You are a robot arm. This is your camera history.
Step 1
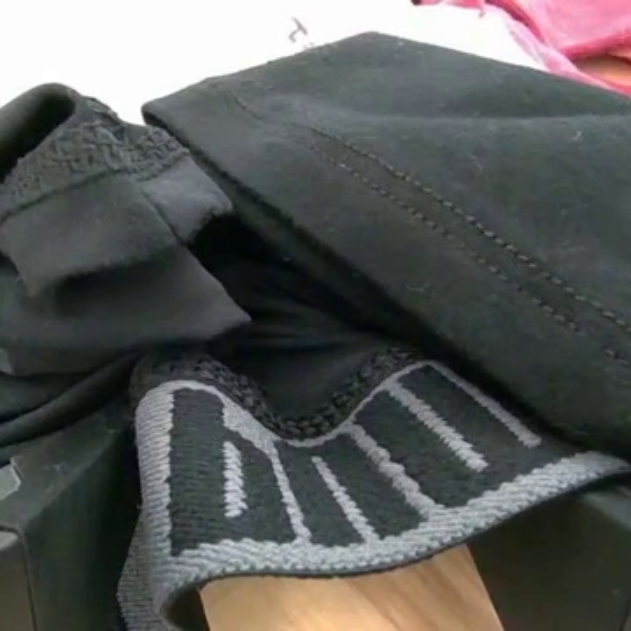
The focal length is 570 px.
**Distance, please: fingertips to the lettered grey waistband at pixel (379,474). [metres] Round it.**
about 0.04m

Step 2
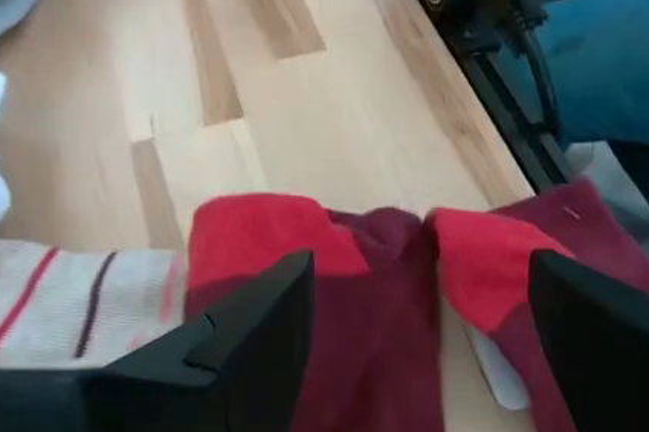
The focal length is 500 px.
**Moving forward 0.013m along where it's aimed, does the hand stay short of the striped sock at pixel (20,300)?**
yes

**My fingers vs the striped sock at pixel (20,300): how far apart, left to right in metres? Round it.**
left by 0.11m

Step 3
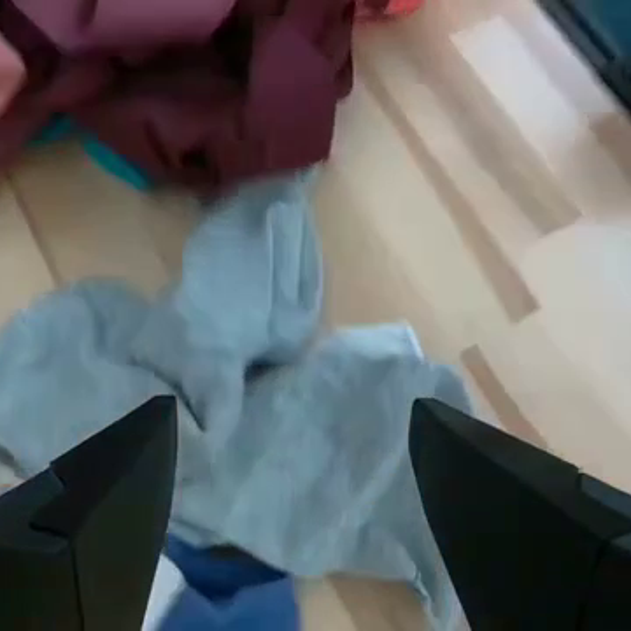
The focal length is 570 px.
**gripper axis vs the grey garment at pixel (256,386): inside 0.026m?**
no

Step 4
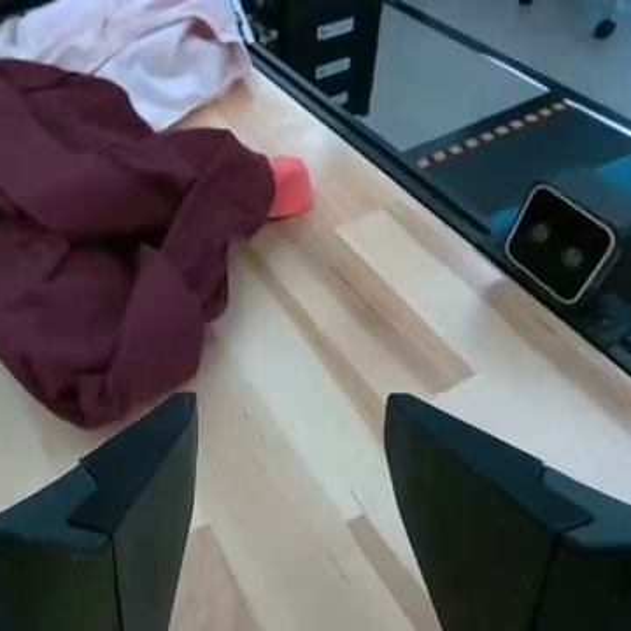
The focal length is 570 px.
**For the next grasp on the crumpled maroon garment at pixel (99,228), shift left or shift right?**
left

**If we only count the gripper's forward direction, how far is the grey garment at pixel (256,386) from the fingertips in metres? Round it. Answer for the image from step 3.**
about 0.09m

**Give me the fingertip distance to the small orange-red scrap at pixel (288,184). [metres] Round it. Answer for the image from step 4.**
about 0.22m

